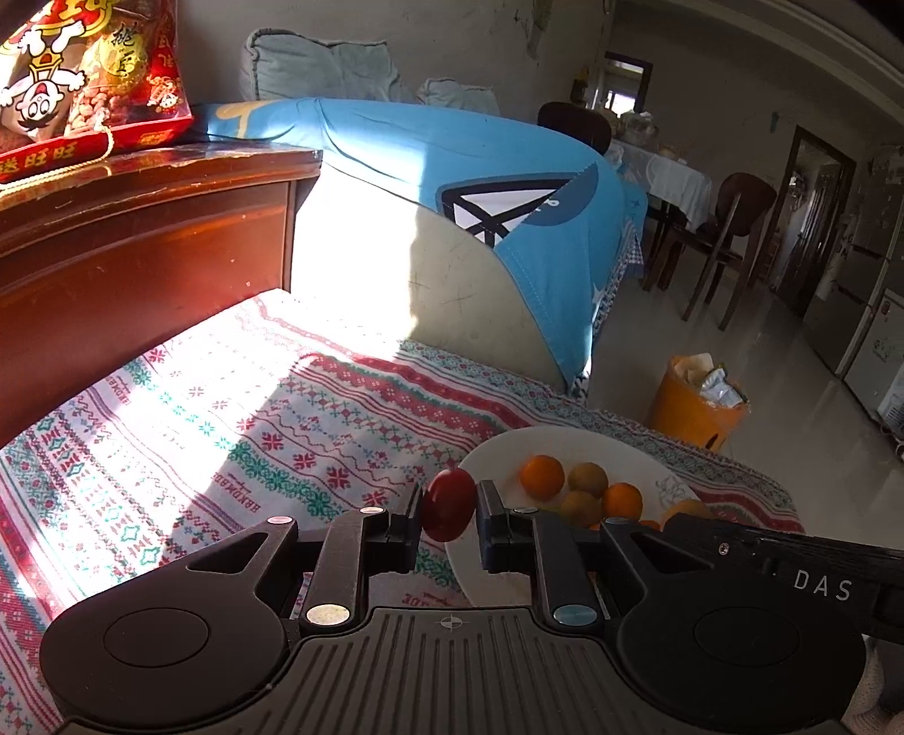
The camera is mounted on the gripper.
width (the separate orange @ 541,475) (inches) = 1.2
the separate orange @ 541,475 distance to camera (inches) = 10.6
the separate orange @ 541,475 → the brown fruit @ 588,478 length (inches) = 1.3
viewer distance to the brown fruit @ 588,478 (inches) = 10.6
